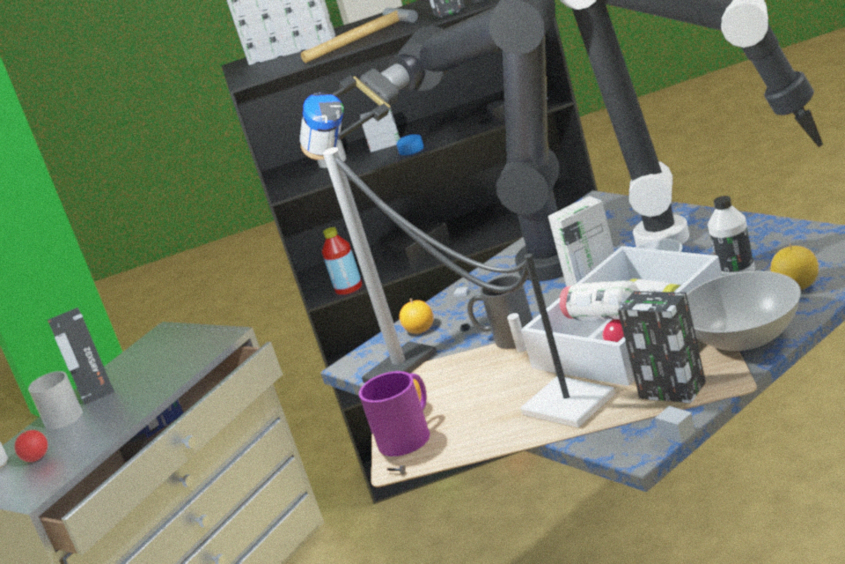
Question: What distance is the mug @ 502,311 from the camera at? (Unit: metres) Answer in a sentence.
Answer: The depth is 2.45 m.

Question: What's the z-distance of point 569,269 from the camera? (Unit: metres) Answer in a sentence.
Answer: Point 569,269 sits about 2.55 m away.

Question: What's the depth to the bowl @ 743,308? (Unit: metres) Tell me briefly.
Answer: 2.36 m or so.

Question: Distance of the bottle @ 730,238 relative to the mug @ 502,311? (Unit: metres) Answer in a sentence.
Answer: My estimate is 0.41 m.

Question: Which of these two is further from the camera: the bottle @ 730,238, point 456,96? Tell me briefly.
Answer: Probably point 456,96.

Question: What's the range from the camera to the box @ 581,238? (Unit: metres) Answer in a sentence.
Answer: It's roughly 2.53 m from the lens.

